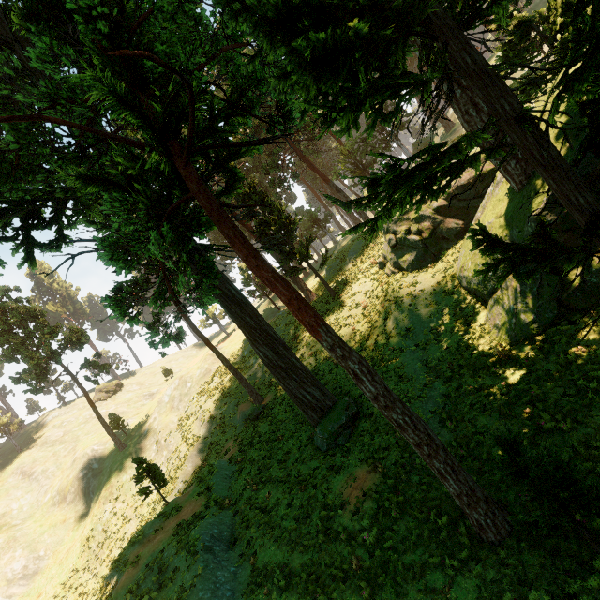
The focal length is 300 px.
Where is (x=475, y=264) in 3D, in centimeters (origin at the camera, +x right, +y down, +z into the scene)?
(843, -169, 1438)

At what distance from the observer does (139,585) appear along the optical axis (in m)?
13.8

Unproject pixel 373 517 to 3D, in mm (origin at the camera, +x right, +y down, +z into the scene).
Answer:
(2593, 7680, 10570)

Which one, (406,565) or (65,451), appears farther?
(65,451)

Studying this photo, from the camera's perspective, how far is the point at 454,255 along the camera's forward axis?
19.5 metres

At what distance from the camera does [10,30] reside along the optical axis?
11.4 metres

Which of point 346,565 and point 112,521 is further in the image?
point 112,521

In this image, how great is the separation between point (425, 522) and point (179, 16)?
15344 mm

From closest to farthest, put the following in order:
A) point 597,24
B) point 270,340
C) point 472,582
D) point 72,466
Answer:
point 597,24 < point 472,582 < point 270,340 < point 72,466

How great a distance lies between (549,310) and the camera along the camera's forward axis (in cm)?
1133

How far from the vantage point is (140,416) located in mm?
44844

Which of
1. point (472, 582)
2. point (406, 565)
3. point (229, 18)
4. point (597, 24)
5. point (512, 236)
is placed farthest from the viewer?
point (512, 236)

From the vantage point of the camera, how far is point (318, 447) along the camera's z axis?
1598cm

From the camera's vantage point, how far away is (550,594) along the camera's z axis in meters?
6.81

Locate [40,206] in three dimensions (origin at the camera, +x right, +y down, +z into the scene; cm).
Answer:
(-1195, -430, 1383)

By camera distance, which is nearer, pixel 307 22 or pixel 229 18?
pixel 307 22

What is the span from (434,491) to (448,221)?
1611 cm

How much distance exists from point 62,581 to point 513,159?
43.6 metres

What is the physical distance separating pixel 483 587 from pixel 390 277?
18.0 meters

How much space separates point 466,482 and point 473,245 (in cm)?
711

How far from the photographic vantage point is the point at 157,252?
8.27 metres

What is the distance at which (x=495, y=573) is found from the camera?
7711 millimetres

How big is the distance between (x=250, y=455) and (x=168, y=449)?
17705mm
